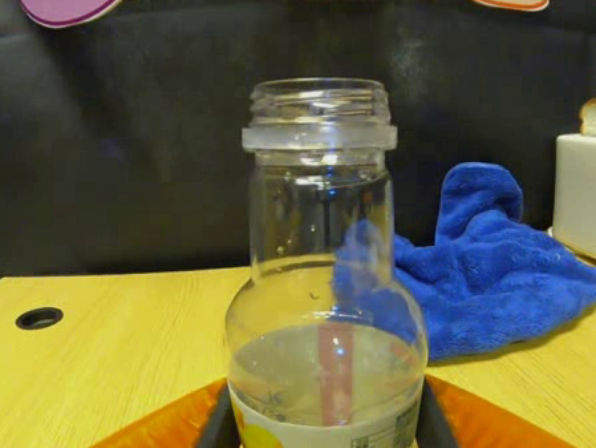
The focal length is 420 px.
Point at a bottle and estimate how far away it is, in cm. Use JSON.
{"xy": [321, 321], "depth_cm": 9.6}
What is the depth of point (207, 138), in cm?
41.3
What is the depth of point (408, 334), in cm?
10.4
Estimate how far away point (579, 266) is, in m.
0.301
